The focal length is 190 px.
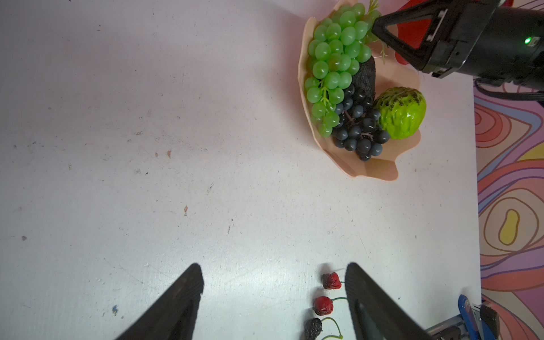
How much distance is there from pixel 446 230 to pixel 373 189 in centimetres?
28.4

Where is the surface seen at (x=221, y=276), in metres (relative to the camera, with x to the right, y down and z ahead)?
(-0.063, 0.127, 0.236)

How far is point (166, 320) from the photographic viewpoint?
0.065 metres

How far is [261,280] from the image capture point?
10.15 inches

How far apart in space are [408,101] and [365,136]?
0.075 meters

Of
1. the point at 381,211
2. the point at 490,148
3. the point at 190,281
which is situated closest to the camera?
the point at 190,281

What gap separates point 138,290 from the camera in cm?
19.9

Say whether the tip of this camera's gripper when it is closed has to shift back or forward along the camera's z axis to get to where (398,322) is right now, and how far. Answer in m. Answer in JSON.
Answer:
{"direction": "back", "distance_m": 0.034}

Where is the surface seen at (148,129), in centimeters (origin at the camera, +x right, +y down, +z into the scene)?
(-13.8, -3.9, 21.0)

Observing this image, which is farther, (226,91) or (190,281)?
(226,91)

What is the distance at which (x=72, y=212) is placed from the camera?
0.591ft

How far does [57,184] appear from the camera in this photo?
0.176 meters

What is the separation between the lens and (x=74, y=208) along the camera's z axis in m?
0.181

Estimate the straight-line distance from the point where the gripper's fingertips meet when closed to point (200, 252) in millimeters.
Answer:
164

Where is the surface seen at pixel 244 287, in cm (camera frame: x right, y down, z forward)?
(-3.8, 14.6, 24.7)

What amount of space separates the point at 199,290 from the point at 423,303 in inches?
20.89

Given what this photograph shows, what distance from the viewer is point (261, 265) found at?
0.850ft

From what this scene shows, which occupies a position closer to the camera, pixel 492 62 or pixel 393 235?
pixel 492 62

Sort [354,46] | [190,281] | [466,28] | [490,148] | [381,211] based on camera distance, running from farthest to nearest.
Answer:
1. [490,148]
2. [381,211]
3. [354,46]
4. [466,28]
5. [190,281]

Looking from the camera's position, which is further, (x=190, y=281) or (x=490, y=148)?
(x=490, y=148)

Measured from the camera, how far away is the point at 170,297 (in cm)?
7.0

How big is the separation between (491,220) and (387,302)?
0.798 metres

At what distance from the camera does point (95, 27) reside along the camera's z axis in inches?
7.67

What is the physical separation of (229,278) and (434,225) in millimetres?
481

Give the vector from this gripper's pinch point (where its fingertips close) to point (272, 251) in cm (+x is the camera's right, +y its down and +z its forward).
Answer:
(0.0, 5.9, 17.3)

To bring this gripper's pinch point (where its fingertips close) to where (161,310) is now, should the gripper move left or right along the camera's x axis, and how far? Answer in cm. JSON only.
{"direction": "left", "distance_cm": 3.7}

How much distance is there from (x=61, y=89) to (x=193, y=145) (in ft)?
0.408
